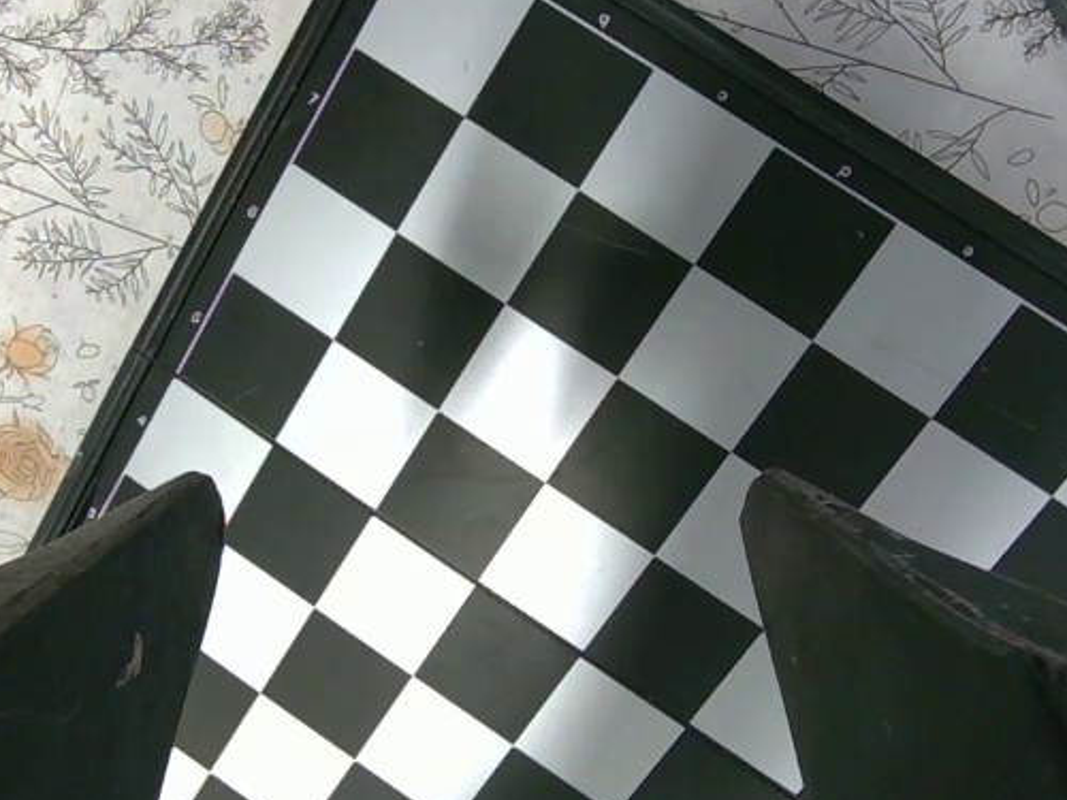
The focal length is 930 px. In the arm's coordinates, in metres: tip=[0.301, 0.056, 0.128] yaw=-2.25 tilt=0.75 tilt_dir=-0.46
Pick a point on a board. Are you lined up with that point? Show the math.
Board: pixel (598, 348)
Going straight down, the gripper lands at: (562, 388)
Gap right in the picture ≈ 0.010 m
Gap up in the picture ≈ 0.012 m
Picture right, in the arm's axes = (cos(yaw), sin(yaw)) = (cos(-2.25), sin(-2.25)) = (-0.628, -0.778)
Picture up, in the arm's axes = (-sin(yaw), cos(yaw)) = (0.778, -0.628)
Move = gap right · picture right + gap up · picture up = 0.010 · (-0.628, -0.778) + 0.012 · (0.778, -0.628) = (0.003, -0.015) m
Target = tip + move = (0.301, 0.056) + (0.003, -0.015) = (0.304, 0.041) m
Distance to move = √(0.003² + (-0.015)²) = 0.015 m
Lined up (within 0.02 m)? 0.015 < 0.02, so yes
